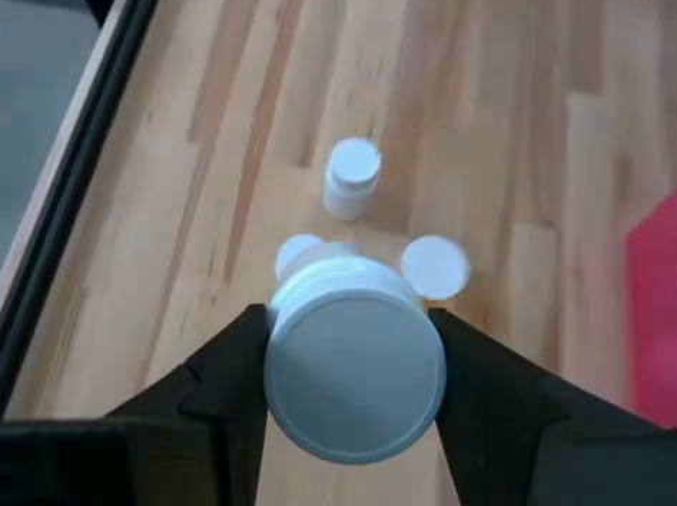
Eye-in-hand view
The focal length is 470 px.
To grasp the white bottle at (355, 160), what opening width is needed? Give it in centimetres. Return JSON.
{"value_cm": 3.7}
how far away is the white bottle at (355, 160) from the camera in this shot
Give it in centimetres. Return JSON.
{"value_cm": 33.0}
